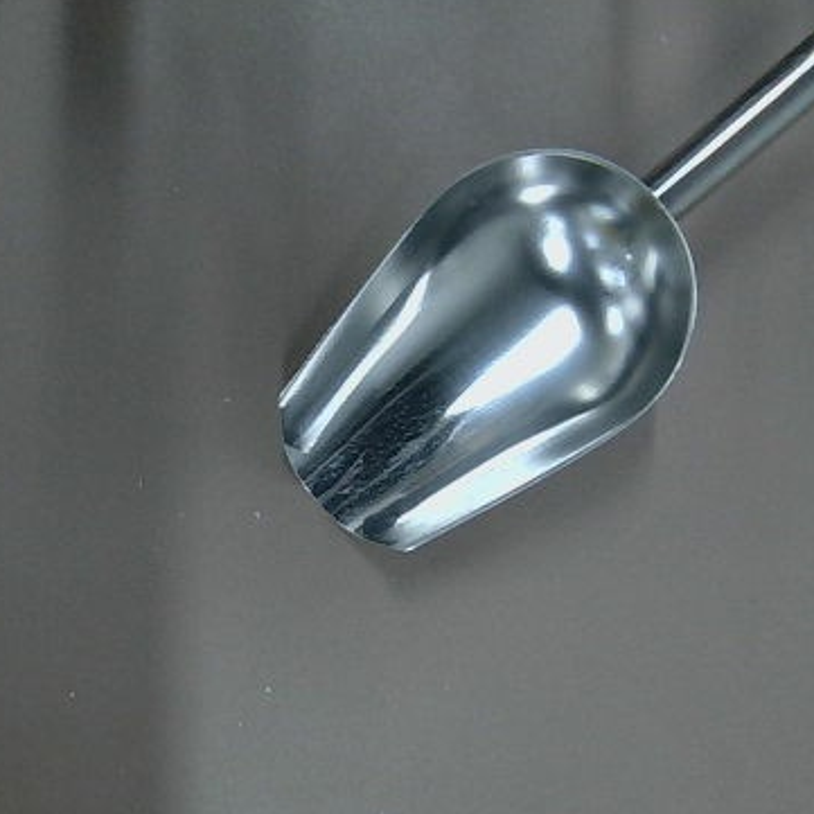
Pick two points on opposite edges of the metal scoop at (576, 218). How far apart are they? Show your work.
Actual size ≈ 8.2 cm
Edge pixels: (512, 154), (691, 332)
Apparent size = sqrt((691 - 512)^2 + (332 - 154)^2) = 252 px
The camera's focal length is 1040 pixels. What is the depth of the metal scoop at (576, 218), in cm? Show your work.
Depth = focal length * actual size / apparent size = 1040 * 8.2 / 252 = 33.8 cm
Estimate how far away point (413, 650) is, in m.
0.38
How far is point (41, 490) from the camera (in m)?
0.38
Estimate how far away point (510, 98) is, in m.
0.38
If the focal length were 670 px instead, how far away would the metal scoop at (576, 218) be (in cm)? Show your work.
Depth = focal length * actual size / apparent size = 670 * 8.2 / 252 = 21.8 cm
